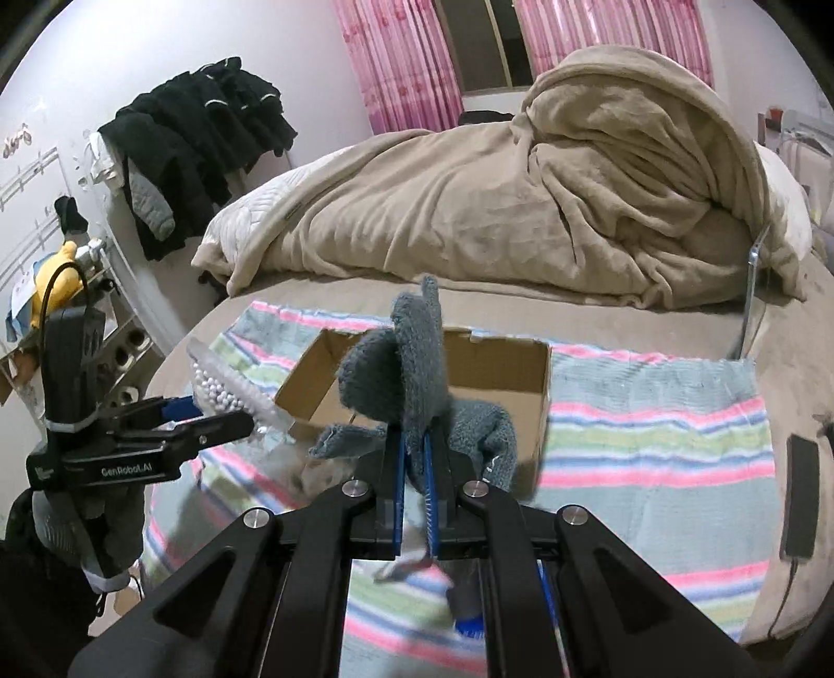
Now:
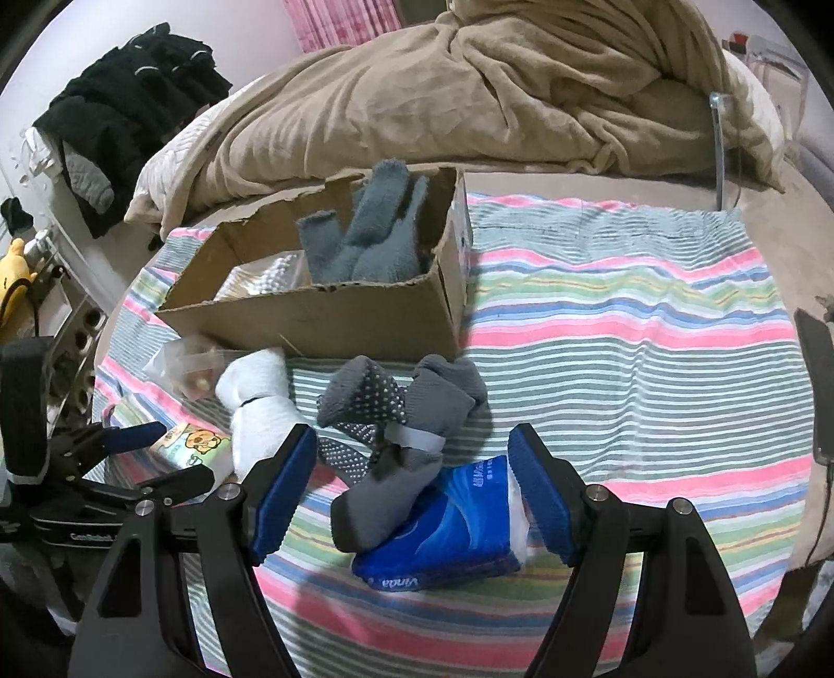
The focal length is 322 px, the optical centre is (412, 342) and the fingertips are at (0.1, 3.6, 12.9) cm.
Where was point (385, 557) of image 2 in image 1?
[478, 622]
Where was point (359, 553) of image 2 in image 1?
[460, 620]
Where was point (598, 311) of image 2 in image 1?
[628, 463]
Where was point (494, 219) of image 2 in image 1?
[562, 369]
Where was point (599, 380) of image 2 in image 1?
[620, 515]
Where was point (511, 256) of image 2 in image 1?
[572, 410]
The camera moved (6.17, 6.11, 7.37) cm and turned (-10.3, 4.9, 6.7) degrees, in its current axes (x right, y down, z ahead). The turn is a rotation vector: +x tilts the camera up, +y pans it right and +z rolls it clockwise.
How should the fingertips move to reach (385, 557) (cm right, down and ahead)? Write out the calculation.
Match in image 1: (478, 622)
Lens distortion: too large to triangulate
Depth by eye ≈ 11.0 cm
Right of the camera ≈ -1.1 cm
Down from the camera ≈ 8.8 cm
From the fingertips = (right, down, depth) − fingertips = (-1.1, 8.8, 11.0) − (0.1, 3.6, 12.9) = (-1.2, 5.2, -1.9) cm
Between the fingers? no
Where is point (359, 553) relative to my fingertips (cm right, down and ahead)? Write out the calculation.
Match in image 1: (460, 620)
Lens distortion: too large to triangulate
Depth by eye ≈ 11.7 cm
Right of the camera ≈ -2.3 cm
Down from the camera ≈ 9.2 cm
From the fingertips = (right, down, depth) − fingertips = (-2.3, 9.2, 11.7) − (0.1, 3.6, 12.9) = (-2.4, 5.6, -1.2) cm
Between the fingers? no
